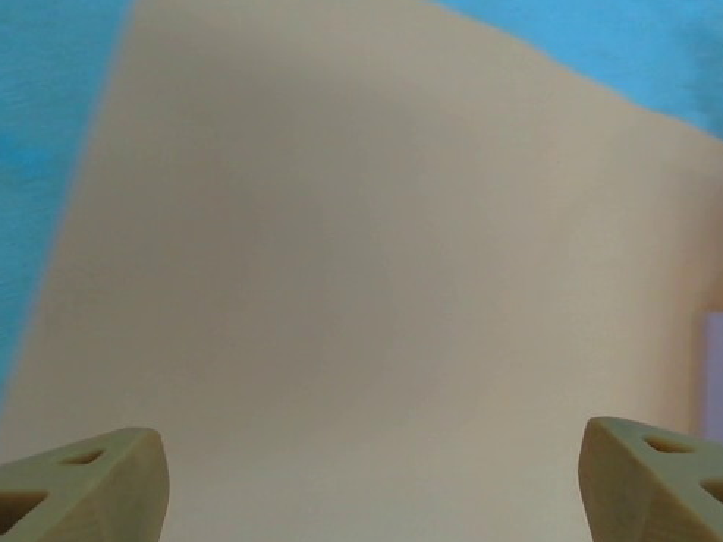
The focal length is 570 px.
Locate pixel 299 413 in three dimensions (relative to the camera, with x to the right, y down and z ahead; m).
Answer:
(-0.015, 0.036, 0.146)

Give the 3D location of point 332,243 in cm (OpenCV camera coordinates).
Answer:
(-0.8, -0.7, 15.4)

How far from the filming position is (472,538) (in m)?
0.163

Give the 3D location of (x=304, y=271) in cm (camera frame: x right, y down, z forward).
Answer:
(-1.5, 0.0, 15.0)

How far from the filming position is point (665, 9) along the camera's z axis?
0.720 ft

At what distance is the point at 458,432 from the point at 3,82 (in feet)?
0.475

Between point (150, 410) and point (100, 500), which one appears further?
point (150, 410)

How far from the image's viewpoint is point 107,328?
0.428 ft

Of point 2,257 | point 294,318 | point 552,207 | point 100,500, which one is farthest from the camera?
point 552,207

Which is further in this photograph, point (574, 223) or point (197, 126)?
point (574, 223)

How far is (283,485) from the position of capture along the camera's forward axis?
0.143 meters

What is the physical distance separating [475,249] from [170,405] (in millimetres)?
95

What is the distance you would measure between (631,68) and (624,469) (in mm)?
176

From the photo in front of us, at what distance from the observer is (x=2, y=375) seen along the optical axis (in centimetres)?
12.2

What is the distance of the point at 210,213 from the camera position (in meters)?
0.142

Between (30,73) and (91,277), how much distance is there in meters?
0.049

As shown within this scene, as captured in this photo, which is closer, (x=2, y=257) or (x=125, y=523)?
(x=125, y=523)

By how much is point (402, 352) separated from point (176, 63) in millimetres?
96

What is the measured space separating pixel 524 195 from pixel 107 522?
0.146 m

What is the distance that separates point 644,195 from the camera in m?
0.203

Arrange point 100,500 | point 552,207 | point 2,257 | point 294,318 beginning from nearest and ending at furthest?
point 100,500, point 2,257, point 294,318, point 552,207

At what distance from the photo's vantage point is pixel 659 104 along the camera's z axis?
21.2 centimetres

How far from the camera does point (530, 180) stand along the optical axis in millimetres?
183
